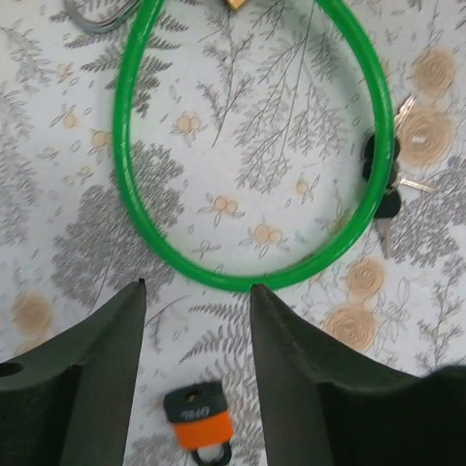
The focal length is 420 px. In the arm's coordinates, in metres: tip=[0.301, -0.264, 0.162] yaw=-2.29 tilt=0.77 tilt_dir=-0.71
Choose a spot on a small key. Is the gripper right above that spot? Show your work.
Small key: pixel (388, 209)
Where the gripper would land: (201, 240)
Gap right in the image ≈ 0.128 m
Gap up in the image ≈ 0.024 m
Image right, in the arm's axes = (cos(yaw), sin(yaw)) = (cos(-2.29), sin(-2.29)) = (-0.659, -0.752)
Image up, in the arm's axes = (-sin(yaw), cos(yaw)) = (0.752, -0.659)
Move = gap right × image right + gap up × image up = 0.128 × (-0.659, -0.752) + 0.024 × (0.752, -0.659) = (-0.066, -0.112) m
Goal = tip + move = (0.301, -0.264) + (-0.066, -0.112) = (0.235, -0.376) m
Length of the move = √((-0.066)² + (-0.112)²) = 0.130 m
Lined up (within 0.02 m)? 0.130 ≥ 0.02, so no
